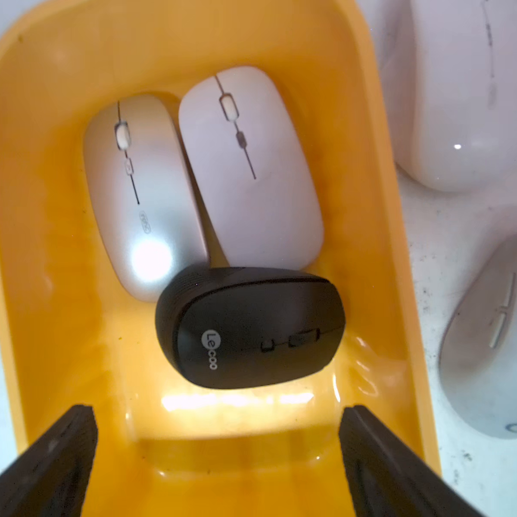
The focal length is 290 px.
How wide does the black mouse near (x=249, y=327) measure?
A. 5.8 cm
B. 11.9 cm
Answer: A.
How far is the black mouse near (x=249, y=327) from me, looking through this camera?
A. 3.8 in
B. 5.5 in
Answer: B.
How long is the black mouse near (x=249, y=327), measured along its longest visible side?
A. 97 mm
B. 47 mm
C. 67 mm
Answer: A.
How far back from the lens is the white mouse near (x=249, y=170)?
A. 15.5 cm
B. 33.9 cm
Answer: A.
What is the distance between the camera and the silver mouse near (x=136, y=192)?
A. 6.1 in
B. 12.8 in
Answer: A.
